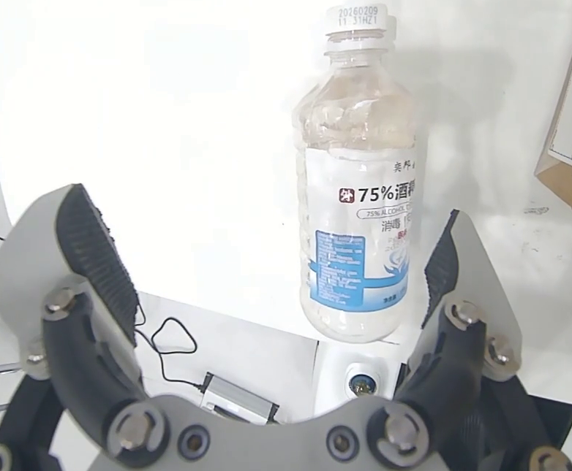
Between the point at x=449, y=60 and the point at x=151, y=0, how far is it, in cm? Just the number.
18.3
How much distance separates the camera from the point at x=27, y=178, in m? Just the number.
0.296
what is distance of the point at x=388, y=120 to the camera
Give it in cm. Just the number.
12.5
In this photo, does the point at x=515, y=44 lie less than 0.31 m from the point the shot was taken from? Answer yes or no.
Yes
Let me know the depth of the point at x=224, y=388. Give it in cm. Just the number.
123.6
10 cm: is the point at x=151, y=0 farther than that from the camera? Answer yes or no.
Yes
